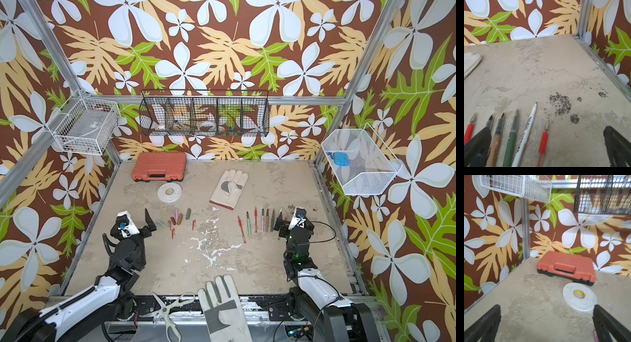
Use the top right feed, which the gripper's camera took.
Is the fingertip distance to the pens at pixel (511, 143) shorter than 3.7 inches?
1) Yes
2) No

2)

